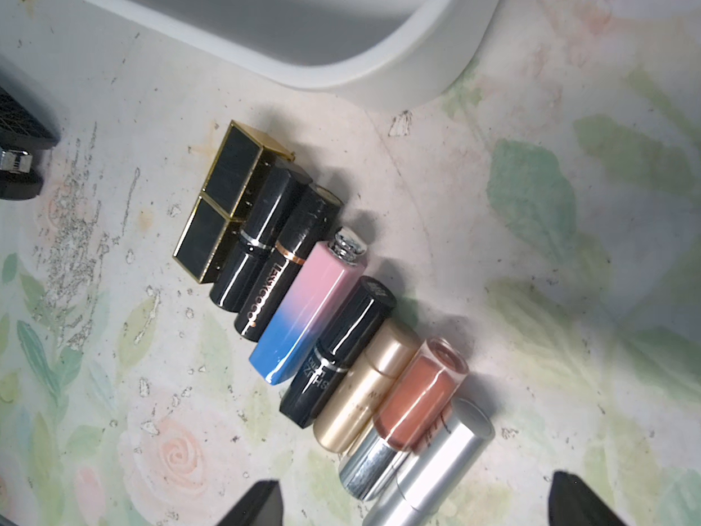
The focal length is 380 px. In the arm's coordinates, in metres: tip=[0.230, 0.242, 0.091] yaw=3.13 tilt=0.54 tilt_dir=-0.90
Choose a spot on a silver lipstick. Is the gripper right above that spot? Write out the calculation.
Silver lipstick: pixel (446, 465)
Spot straight below the gripper: (473, 387)
Error right in the picture ≈ -0.007 m
Error up in the picture ≈ -0.025 m
Picture right, in the arm's axes = (cos(yaw), sin(yaw)) = (cos(3.13), sin(3.13)) = (-1.000, 0.012)
Picture up, in the arm's axes = (-sin(yaw), cos(yaw)) = (-0.012, -1.000)
Move = error right * picture right + error up * picture up = -0.007 * (-1.000, 0.012) + (-0.025) * (-0.012, -1.000) = (0.007, 0.025) m
Target = tip + move = (0.230, 0.242) + (0.007, 0.025) = (0.237, 0.267) m
Distance to move = sqrt(0.007^2 + 0.025^2) = 0.026 m
Lined up (within 0.02 m)? 0.026 >= 0.02, so no
